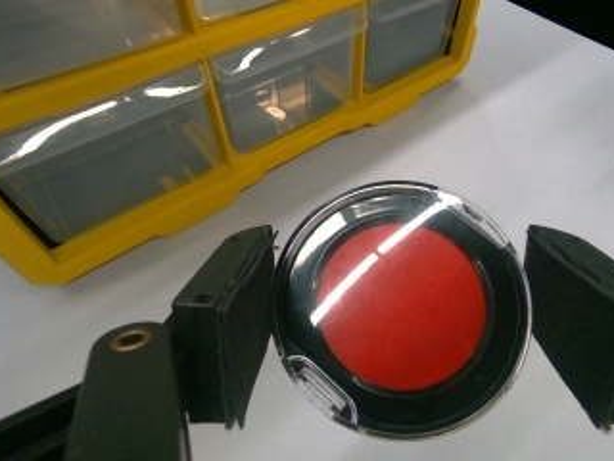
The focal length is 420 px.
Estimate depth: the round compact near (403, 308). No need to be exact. 8 cm
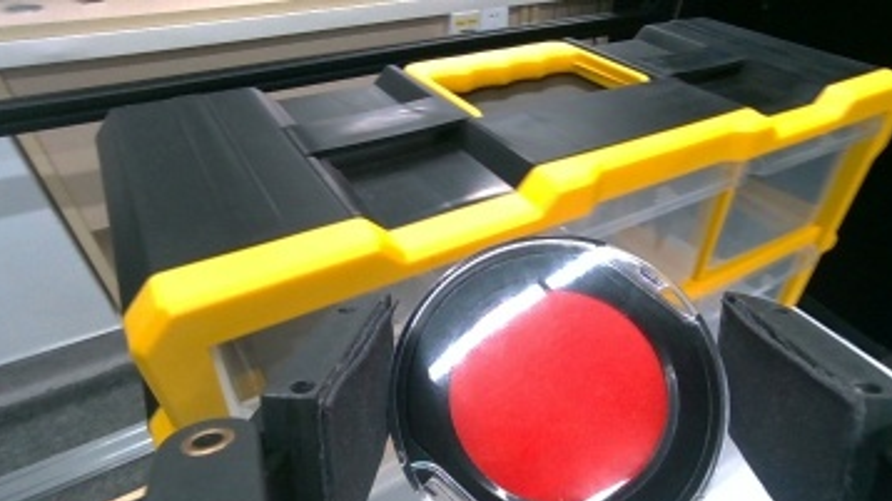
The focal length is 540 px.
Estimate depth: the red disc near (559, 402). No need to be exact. 8 cm
